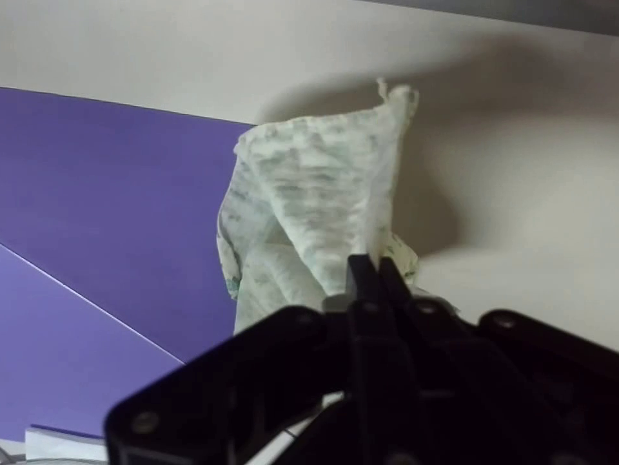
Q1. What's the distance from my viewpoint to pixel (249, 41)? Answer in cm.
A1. Looks like 33.5 cm.

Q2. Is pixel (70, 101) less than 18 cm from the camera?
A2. No

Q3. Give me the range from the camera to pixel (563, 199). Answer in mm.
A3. I'd say 364 mm.

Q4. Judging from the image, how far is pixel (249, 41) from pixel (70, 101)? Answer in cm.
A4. roughly 14.3 cm

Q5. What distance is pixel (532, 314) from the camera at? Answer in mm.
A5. 390 mm from the camera.

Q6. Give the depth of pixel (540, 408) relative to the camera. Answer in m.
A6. I'd say 0.085 m.

